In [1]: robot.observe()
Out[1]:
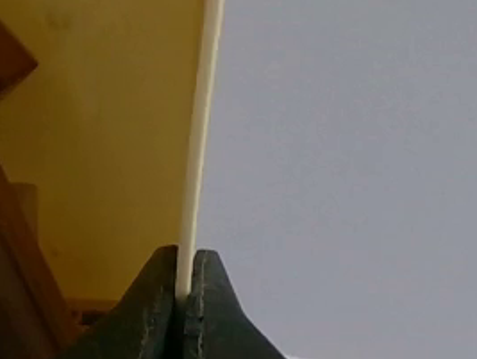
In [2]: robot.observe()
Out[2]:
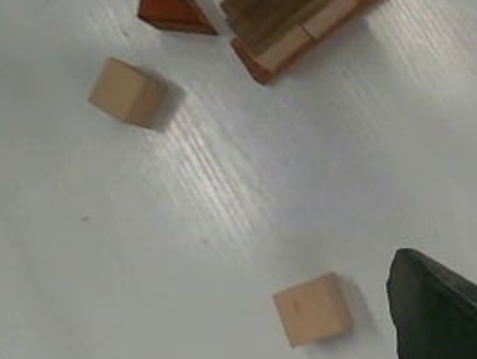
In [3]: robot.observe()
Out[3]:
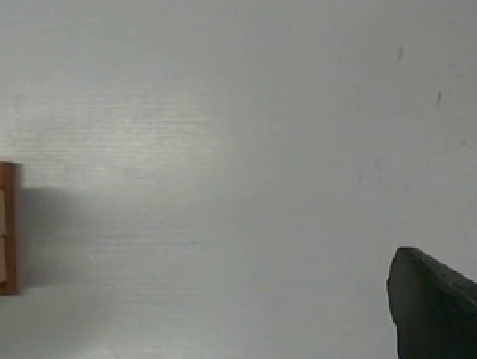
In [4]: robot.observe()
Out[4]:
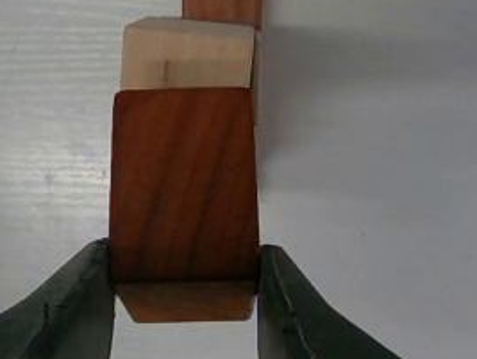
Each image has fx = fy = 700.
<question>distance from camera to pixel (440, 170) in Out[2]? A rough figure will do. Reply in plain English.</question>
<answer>Around 38 centimeters.</answer>
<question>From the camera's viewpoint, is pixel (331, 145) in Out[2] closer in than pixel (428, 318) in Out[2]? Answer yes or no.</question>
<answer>no</answer>
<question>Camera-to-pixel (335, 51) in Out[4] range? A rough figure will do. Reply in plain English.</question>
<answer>28 centimeters from the camera.</answer>
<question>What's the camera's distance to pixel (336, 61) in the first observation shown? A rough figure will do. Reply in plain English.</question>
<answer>It's roughly 61 centimeters from the lens.</answer>
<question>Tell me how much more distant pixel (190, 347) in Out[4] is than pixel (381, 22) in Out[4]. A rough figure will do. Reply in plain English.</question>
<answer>Pixel (190, 347) in Out[4] is 4 centimeters farther back.</answer>
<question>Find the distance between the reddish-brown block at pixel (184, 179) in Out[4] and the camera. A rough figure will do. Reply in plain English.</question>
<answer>Maybe 14 centimeters.</answer>
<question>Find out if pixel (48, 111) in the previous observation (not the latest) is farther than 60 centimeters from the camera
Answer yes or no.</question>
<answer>no</answer>
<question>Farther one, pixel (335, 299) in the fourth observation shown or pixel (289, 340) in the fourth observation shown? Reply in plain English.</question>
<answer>Pixel (335, 299) in the fourth observation shown sits farther back.</answer>
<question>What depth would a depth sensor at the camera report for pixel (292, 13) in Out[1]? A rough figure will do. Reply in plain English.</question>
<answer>Somewhere near 58 centimeters.</answer>
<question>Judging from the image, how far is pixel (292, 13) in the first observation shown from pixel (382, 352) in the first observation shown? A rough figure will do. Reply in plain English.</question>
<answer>Approximately 46 centimeters.</answer>
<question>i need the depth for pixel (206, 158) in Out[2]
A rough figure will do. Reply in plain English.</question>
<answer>It's 42 centimeters away.</answer>
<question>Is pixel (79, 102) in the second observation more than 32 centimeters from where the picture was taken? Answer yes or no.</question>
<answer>yes</answer>
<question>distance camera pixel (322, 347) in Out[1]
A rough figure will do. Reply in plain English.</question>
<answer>The camera is 86 centimeters from pixel (322, 347) in Out[1].</answer>
